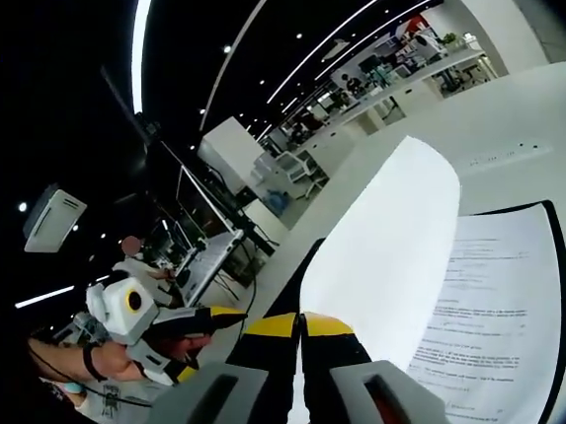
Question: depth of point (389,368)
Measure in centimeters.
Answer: Its depth is about 4.9 centimeters.

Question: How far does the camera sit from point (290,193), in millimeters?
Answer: I'd estimate 3885 millimeters.

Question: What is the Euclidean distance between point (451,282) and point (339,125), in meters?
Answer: Best guess: 2.577 meters.

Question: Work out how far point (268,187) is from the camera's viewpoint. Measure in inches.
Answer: Somewhere near 171.8 inches.

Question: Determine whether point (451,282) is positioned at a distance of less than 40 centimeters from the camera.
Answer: Yes

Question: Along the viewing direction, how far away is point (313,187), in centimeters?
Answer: Depth: 346.8 centimeters.

